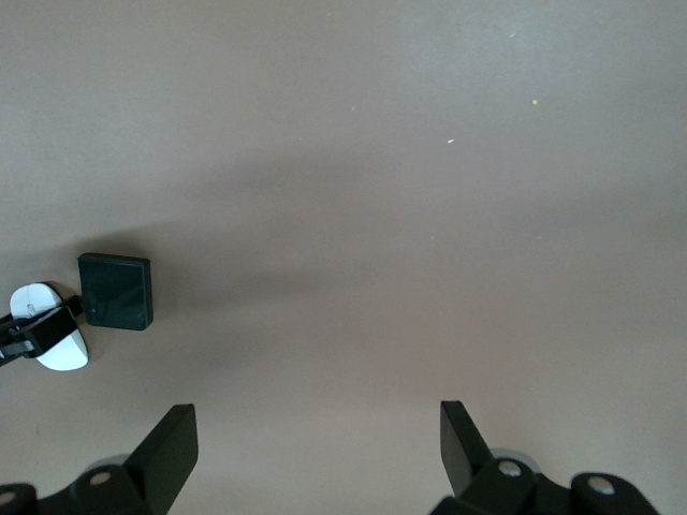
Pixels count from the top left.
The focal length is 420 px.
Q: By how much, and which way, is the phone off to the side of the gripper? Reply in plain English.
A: 0.238 m left, roughly.
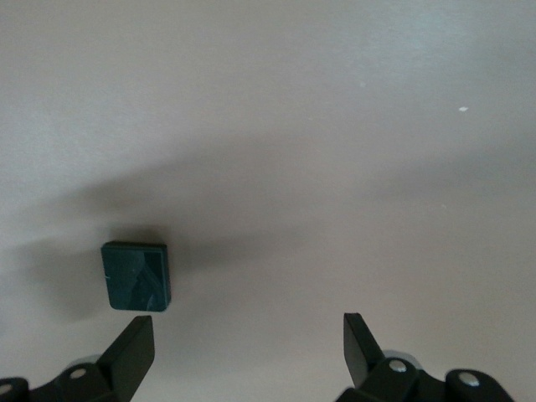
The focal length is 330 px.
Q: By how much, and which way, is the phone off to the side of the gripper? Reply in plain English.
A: 0.142 m left, roughly.
